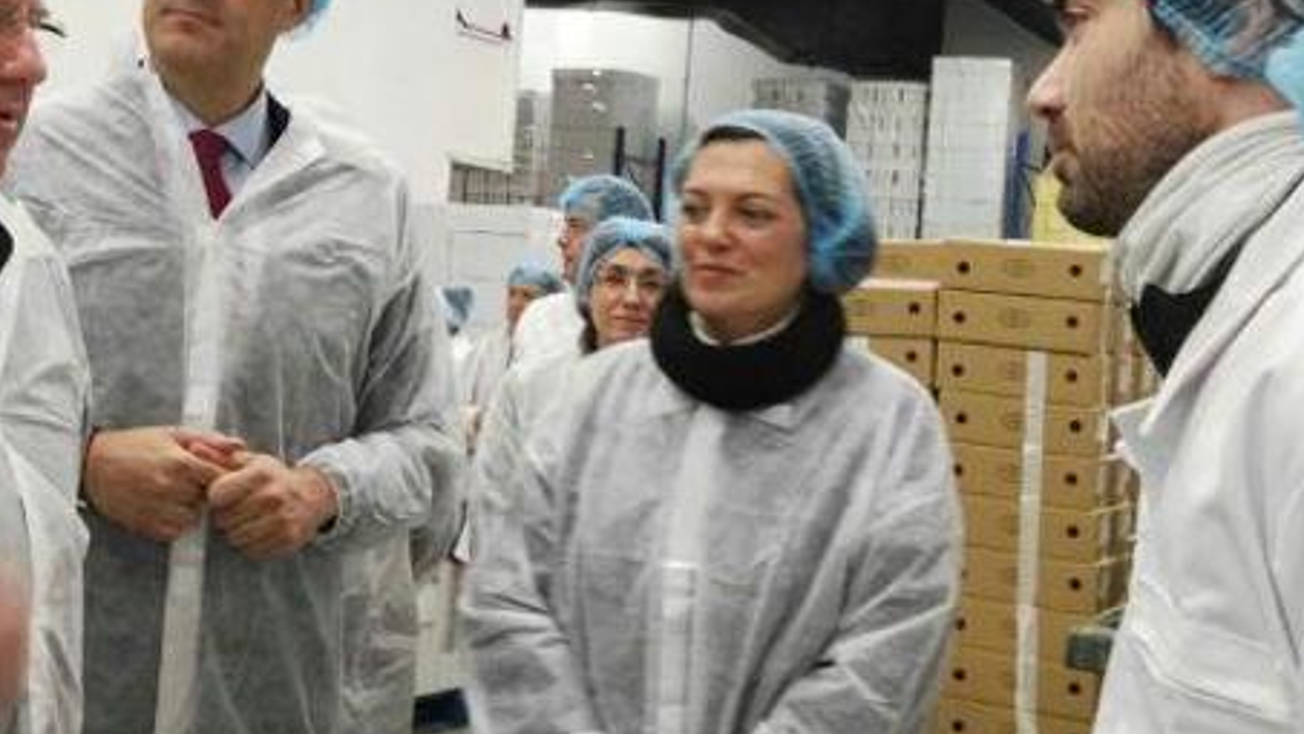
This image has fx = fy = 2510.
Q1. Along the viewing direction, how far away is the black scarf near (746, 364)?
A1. Maybe 253.8 centimeters.

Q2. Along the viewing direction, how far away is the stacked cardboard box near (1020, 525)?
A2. Maybe 434.3 centimeters.

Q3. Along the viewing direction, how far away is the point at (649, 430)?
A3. Maybe 257.1 centimeters.

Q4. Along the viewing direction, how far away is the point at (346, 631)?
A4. Maybe 253.3 centimeters.

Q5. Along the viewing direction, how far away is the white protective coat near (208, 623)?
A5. Maybe 242.4 centimeters.

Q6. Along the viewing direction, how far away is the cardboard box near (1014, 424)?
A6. Maybe 437.0 centimeters.

